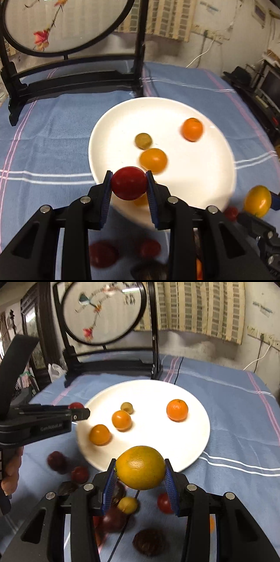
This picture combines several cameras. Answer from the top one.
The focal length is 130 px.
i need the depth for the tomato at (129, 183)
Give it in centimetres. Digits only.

10.3

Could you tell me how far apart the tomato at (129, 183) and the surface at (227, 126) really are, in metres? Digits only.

0.336

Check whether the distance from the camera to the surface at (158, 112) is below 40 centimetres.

Yes.

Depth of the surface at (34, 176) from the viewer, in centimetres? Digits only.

16.7

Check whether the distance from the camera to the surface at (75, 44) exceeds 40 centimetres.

No.

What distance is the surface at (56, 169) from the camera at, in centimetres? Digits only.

18.5

